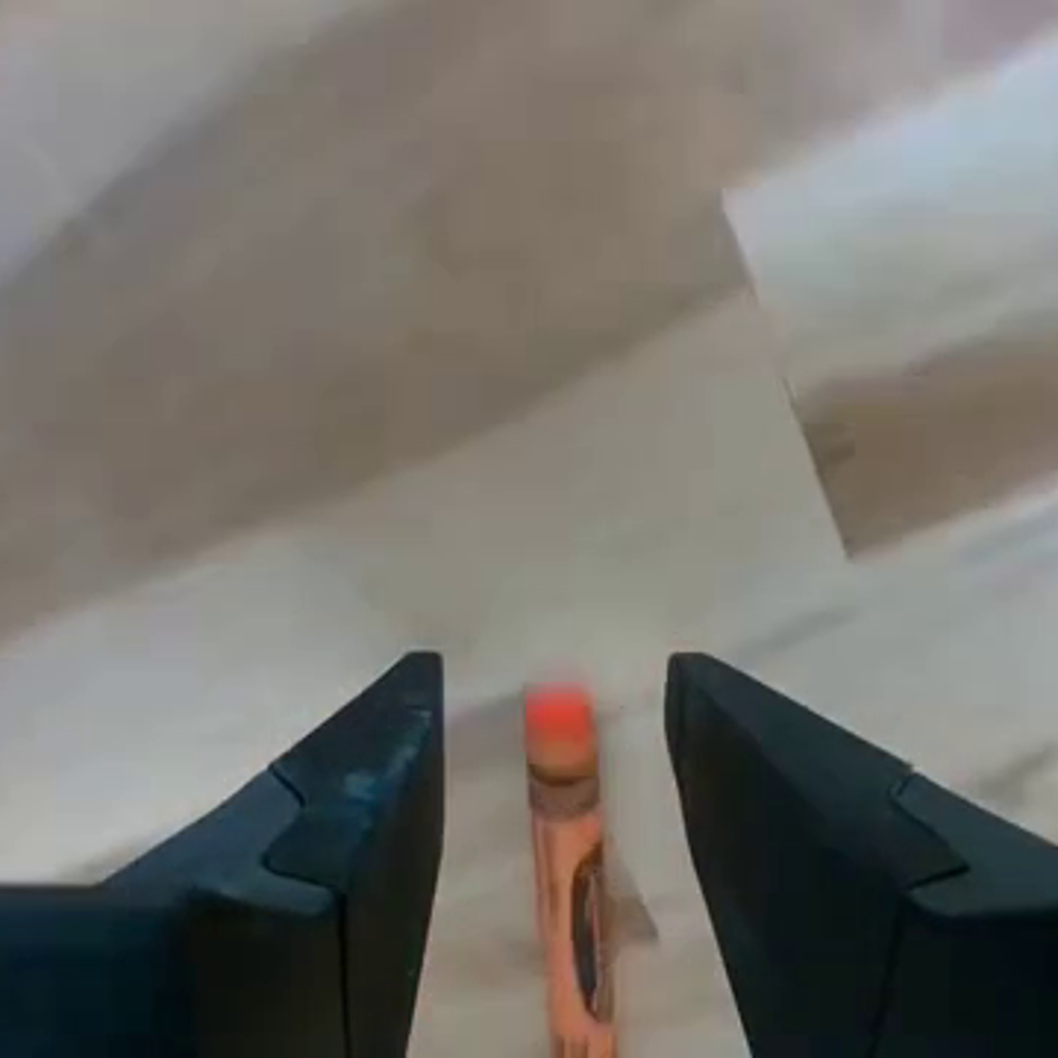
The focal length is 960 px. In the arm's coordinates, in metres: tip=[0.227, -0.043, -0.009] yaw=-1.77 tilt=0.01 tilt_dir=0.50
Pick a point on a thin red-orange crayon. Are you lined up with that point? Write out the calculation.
Thin red-orange crayon: pixel (565, 880)
Where the gripper would land: (569, 681)
Offset right in the image ≈ -0.001 m
Offset up in the image ≈ -0.028 m
Image right, in the arm's axes = (cos(yaw), sin(yaw)) = (cos(-1.77), sin(-1.77)) = (-0.198, -0.980)
Image up, in the arm's axes = (-sin(yaw), cos(yaw)) = (0.980, -0.198)
Move = offset right × image right + offset up × image up = -0.001 × (-0.198, -0.980) + (-0.028) × (0.980, -0.198) = (-0.027, 0.007) m
New position = tip + move = (0.227, -0.043) + (-0.027, 0.007) = (0.200, -0.036) m
Length of the move = √((-0.027)² + 0.007²) = 0.028 m
Lined up (within 0.02 m)? 0.028 ≥ 0.02, so no
